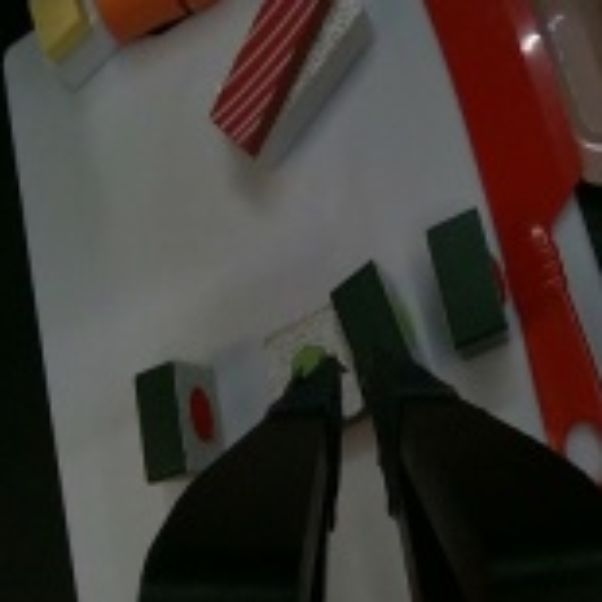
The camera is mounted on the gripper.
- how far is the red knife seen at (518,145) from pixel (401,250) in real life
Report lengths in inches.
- 2.3 inches
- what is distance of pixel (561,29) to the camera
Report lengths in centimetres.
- About 25.5 centimetres.
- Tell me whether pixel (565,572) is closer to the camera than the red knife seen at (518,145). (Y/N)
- Y
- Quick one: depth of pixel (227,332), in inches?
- That's 11.8 inches.
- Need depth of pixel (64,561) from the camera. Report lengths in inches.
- I'd estimate 12.7 inches.
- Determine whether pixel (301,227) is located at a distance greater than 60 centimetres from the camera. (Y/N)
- N
